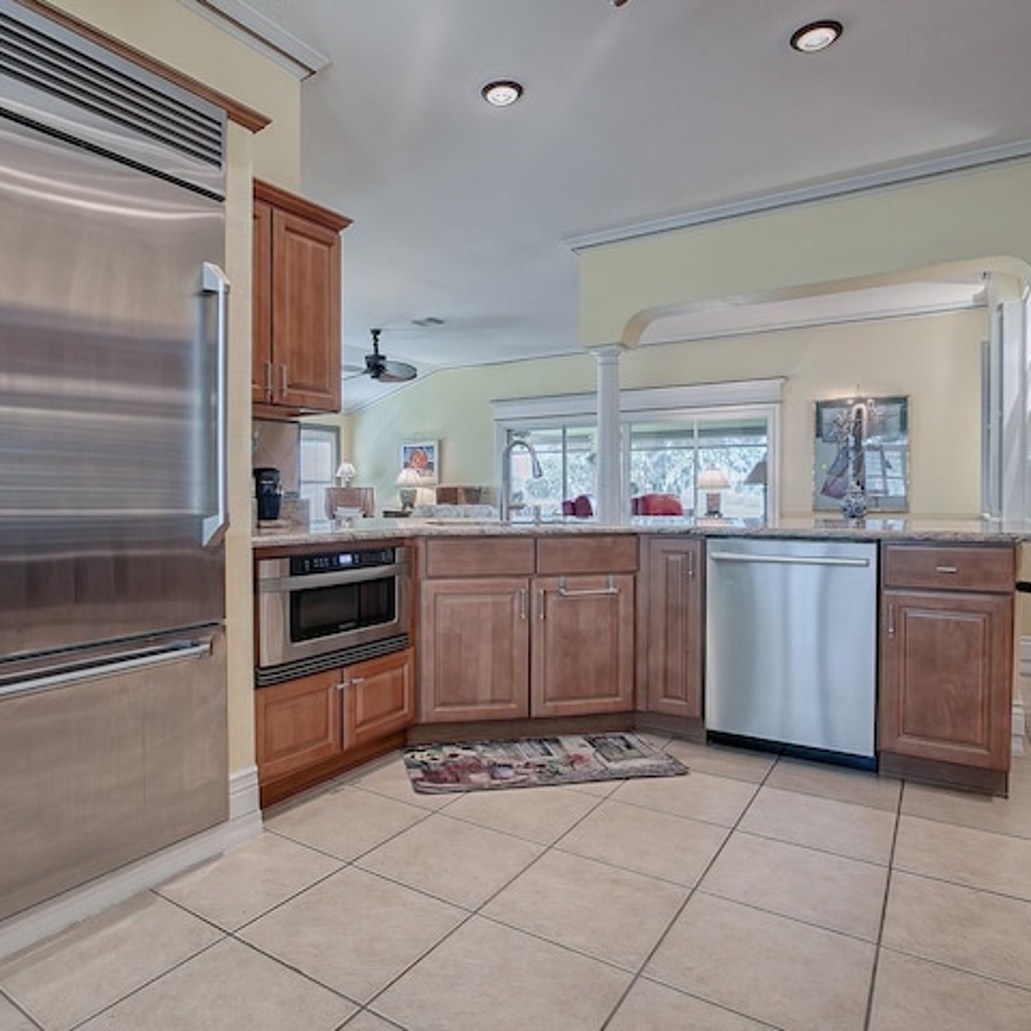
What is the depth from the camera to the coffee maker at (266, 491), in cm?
301.0
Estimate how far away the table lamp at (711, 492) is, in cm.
531.2
